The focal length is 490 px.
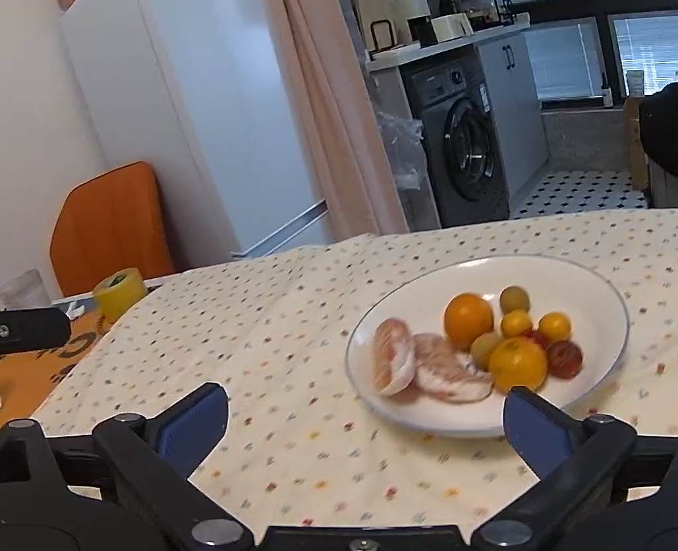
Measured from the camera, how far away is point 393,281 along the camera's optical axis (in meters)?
0.519

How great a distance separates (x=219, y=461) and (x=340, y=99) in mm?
1157

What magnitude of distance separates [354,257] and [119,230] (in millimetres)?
885

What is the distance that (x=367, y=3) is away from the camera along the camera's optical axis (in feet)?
5.192

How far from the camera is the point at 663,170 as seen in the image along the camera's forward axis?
99.2cm

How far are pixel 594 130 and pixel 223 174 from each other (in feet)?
7.043

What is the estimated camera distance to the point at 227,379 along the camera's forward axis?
441mm

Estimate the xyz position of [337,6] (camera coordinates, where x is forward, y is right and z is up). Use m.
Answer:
(1.253, -0.011, 0.765)

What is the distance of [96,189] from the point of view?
4.223 feet

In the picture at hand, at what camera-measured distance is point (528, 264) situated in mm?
396

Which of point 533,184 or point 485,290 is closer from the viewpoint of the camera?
point 485,290

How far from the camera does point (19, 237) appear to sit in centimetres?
122.9

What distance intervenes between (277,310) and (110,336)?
23.5 centimetres

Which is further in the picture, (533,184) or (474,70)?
(533,184)

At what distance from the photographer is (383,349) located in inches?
13.54

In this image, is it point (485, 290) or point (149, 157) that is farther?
point (149, 157)

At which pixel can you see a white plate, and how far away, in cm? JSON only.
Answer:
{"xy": [600, 293], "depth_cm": 33.0}

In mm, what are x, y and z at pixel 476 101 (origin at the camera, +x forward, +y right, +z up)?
(1962, 584, 746)
